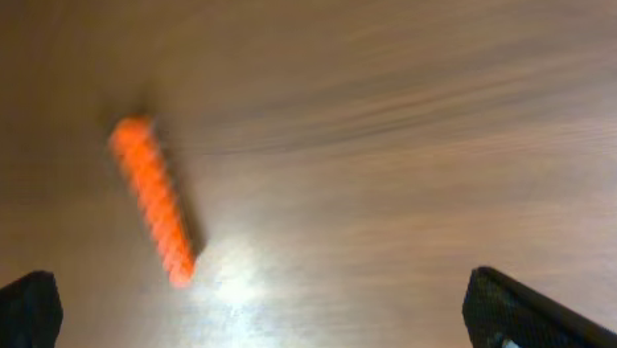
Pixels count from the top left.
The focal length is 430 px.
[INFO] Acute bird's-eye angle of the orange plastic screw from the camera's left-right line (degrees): 78
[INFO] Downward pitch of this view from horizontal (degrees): 63
